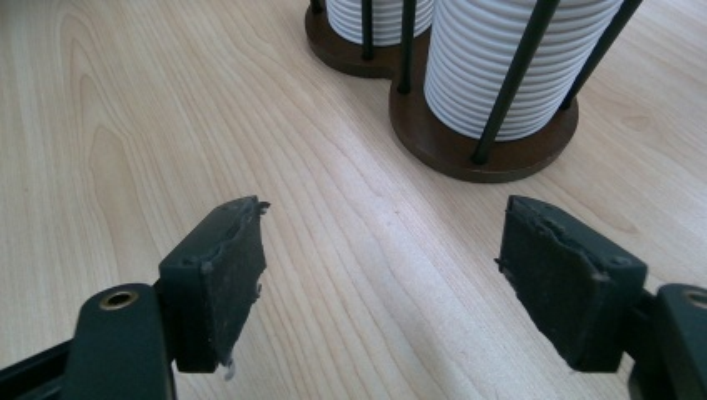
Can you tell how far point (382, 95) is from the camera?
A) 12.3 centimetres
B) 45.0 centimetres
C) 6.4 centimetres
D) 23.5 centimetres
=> D
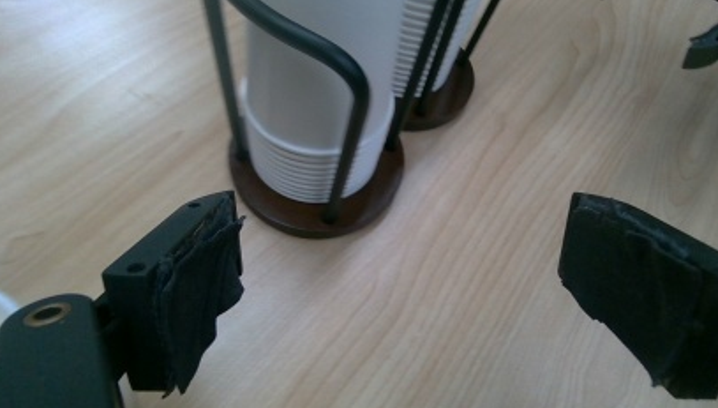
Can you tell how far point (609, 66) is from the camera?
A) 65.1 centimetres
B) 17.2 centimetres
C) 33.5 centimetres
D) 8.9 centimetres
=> C
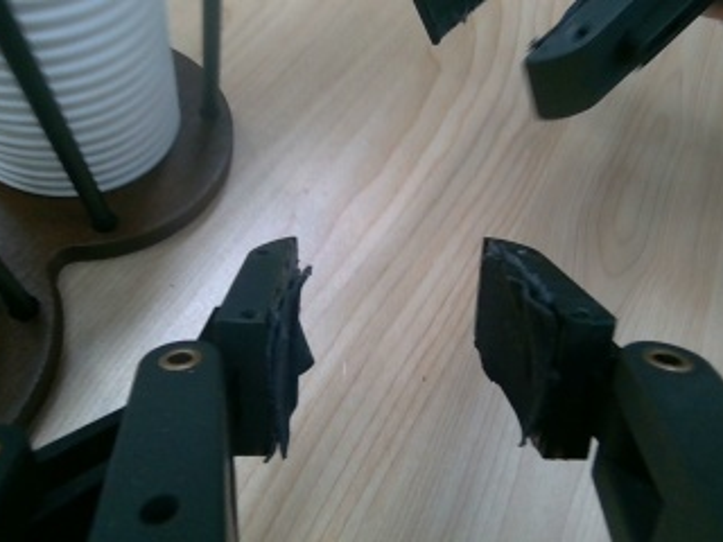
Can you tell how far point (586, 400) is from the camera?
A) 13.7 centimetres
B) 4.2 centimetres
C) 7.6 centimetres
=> C
